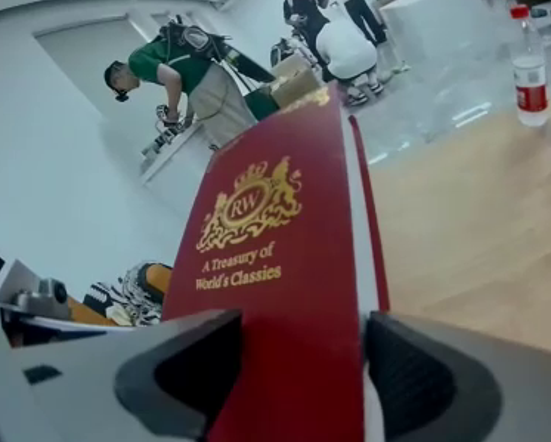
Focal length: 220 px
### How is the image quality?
Slightly blurry and hazy, with wide-angle distortion.

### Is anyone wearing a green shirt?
Yes, a person in the background is wearing a green shirt.

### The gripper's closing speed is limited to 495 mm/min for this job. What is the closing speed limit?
The closing speed limit is 495 mm/min.

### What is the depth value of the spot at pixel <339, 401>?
Approx. 8.3 centimetres.

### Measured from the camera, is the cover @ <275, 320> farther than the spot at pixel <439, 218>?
No.

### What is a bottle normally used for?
It is normally used for holding drinks.

